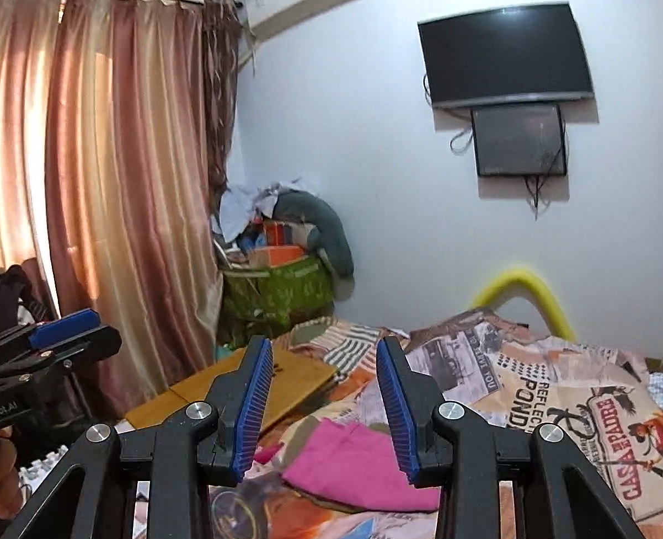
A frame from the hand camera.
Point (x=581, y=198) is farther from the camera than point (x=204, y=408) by 104.3 centimeters.
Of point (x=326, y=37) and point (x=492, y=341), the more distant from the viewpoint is point (x=326, y=37).
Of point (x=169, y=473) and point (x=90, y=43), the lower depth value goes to point (x=169, y=473).
